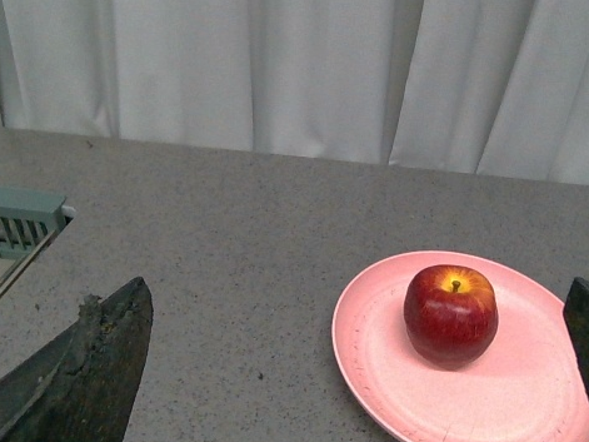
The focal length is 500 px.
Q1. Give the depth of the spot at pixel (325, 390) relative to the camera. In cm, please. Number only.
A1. 41.1

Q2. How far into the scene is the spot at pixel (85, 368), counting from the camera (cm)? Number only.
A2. 7.5

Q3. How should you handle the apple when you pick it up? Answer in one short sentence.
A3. Grip it gently but firmly around its sides so it doesn't bruise or slip.

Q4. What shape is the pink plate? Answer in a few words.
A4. Round

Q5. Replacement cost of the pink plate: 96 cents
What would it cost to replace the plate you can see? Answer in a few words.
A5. 96 cents

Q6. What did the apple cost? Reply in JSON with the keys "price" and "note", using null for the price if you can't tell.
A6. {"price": null, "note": "The price of the apple can't be told from the photo."}

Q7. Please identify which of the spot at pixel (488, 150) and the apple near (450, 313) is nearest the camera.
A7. apple near (450, 313)

